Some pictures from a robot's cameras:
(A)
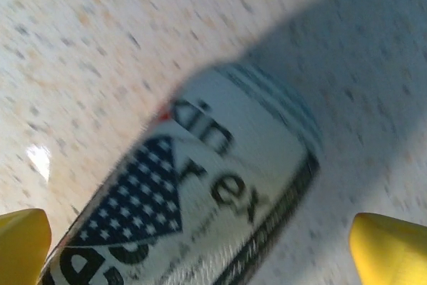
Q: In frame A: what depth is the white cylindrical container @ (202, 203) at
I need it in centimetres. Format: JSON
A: {"result_cm": 8.3}
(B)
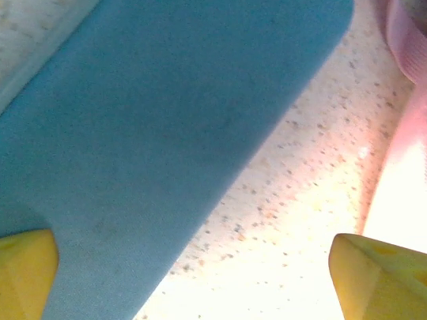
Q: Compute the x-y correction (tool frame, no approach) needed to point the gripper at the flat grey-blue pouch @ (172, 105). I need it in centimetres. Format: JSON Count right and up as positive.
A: {"right_cm": -0.7, "up_cm": 3.5}
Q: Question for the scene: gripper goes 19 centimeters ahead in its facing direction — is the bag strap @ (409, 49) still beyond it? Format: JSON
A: {"result": false}
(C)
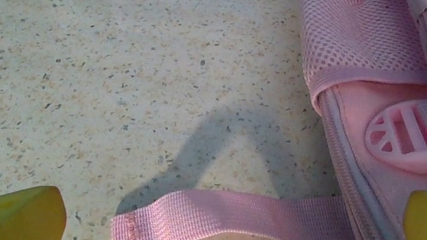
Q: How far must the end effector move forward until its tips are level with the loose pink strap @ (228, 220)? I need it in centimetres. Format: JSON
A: {"result_cm": 4.6}
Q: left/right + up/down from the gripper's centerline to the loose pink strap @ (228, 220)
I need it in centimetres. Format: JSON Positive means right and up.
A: {"right_cm": -0.2, "up_cm": -5.7}
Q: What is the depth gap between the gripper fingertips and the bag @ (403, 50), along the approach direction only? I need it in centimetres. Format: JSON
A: {"result_cm": 9.5}
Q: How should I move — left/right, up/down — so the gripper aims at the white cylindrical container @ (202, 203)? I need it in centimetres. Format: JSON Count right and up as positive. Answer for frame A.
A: {"right_cm": 0.1, "up_cm": 1.4}
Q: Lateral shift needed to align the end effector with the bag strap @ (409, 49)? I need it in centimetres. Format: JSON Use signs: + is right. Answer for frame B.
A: {"right_cm": 12.4}
